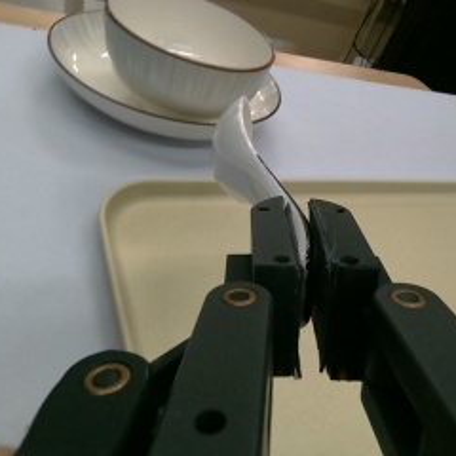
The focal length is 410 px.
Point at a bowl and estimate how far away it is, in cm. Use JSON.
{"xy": [160, 29], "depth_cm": 31.3}
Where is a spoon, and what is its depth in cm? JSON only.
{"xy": [249, 183], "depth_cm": 14.9}
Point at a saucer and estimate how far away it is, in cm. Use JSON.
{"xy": [76, 38], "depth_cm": 32.2}
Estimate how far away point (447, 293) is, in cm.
27.4
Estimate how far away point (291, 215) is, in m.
0.109
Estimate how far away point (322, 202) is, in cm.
11.5
